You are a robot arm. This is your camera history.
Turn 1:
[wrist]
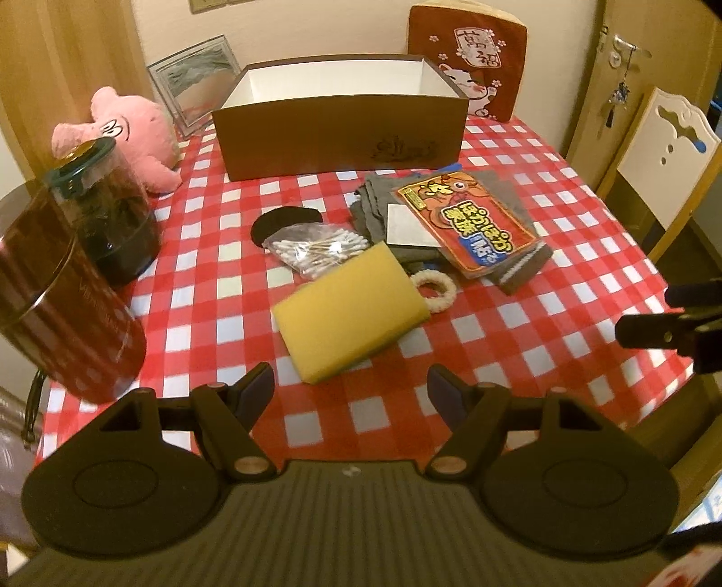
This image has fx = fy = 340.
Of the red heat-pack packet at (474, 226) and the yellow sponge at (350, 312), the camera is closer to the yellow sponge.
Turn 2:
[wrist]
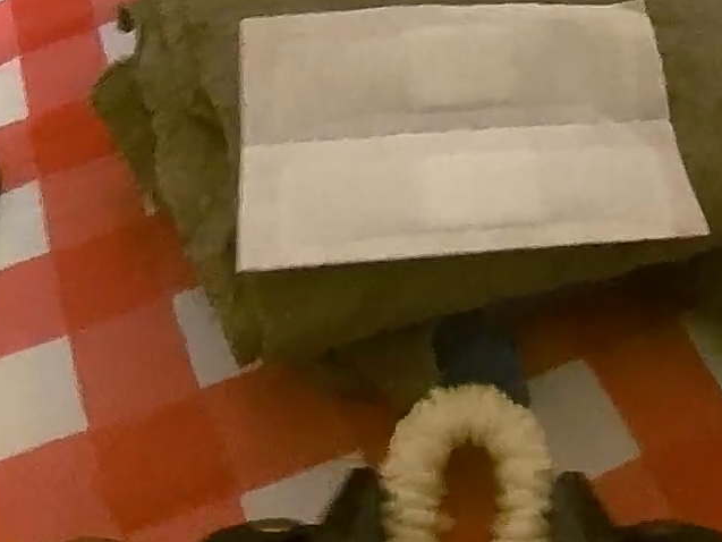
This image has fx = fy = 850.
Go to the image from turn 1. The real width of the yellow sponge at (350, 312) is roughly 73 mm.
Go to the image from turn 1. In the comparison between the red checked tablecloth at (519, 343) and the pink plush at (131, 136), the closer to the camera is the red checked tablecloth.
